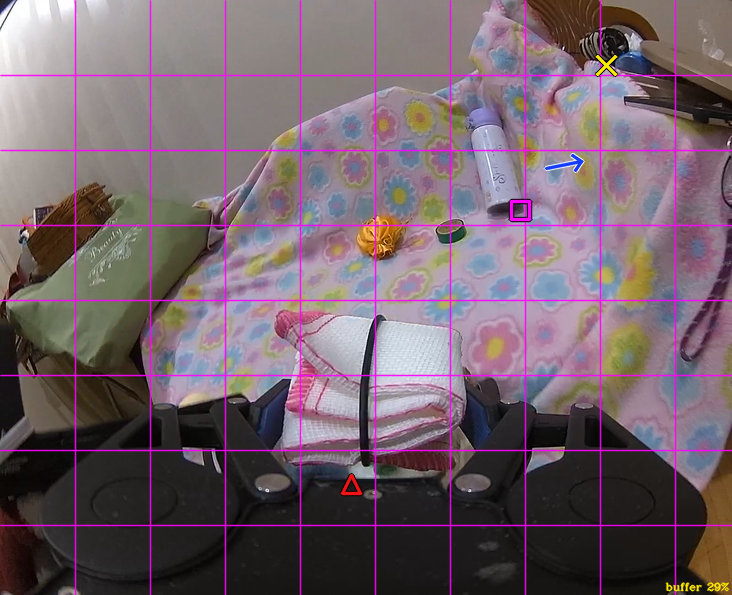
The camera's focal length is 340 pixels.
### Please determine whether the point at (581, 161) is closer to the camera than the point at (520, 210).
yes

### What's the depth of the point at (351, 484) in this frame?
58 millimeters

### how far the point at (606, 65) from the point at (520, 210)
284 millimeters

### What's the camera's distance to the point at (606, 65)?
280 millimeters

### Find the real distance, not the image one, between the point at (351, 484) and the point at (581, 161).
447 millimeters

